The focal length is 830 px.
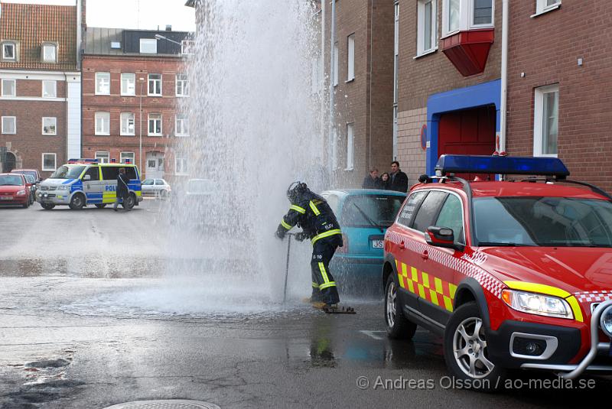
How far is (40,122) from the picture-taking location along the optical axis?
69.8 m

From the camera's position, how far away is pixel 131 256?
17578mm

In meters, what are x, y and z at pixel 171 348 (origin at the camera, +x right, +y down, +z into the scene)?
(-1.27, 1.36, 7.80)

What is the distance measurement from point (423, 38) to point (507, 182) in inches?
545

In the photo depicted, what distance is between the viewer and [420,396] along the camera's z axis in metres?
6.11

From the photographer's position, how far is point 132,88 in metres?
71.9

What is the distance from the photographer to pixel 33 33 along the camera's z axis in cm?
7125

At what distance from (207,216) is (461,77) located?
642 centimetres

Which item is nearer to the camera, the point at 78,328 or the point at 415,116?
the point at 78,328

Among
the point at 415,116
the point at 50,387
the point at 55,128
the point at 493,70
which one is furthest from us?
the point at 55,128

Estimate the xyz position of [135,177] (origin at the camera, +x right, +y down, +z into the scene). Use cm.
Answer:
(-797, -125, 3875)

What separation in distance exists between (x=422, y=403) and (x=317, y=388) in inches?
32.7

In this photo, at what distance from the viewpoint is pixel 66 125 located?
69938 millimetres

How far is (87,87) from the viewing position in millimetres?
70438

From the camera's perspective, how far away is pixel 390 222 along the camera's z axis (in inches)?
451

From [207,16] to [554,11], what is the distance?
6.24 meters

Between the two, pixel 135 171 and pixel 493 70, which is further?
pixel 135 171

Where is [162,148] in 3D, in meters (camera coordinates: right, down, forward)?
(-12.60, -4.91, 72.69)

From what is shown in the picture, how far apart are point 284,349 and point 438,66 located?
44.0 ft

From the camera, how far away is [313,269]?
10.3 m

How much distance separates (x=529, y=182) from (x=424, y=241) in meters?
1.22

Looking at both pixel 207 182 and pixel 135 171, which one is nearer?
pixel 207 182

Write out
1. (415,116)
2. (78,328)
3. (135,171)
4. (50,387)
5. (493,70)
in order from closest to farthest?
(50,387) < (78,328) < (493,70) < (415,116) < (135,171)
